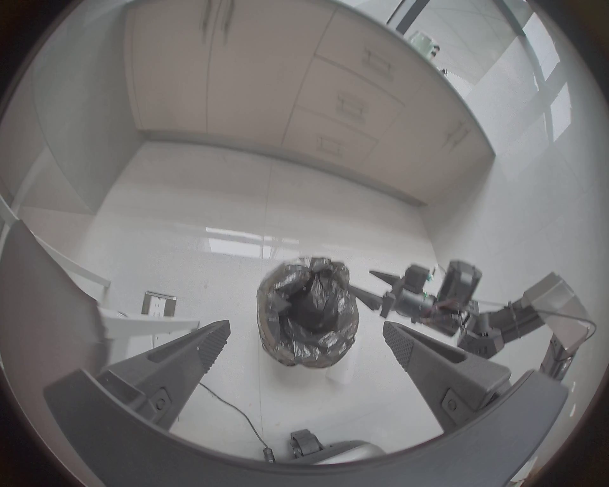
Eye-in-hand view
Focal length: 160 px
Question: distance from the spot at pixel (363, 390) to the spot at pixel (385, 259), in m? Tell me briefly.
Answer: 0.631 meters or so.

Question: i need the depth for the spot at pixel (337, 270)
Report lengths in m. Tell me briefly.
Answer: Its depth is about 0.383 meters.

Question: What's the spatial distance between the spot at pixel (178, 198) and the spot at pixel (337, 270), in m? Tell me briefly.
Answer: Just about 0.683 meters.

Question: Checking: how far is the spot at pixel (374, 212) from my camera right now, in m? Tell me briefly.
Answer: Its depth is about 0.973 meters.

